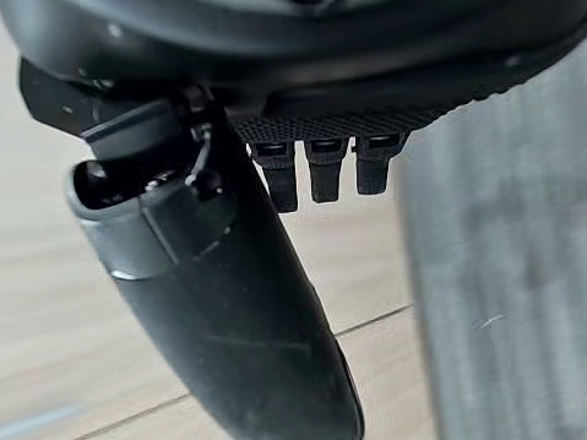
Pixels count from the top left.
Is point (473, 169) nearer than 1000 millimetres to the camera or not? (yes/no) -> yes
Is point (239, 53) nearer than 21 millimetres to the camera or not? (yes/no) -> no
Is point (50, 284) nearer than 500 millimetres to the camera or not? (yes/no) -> yes
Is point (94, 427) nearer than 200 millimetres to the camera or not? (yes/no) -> no
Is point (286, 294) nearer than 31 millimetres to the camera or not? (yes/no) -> no
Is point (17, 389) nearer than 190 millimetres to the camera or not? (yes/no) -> no
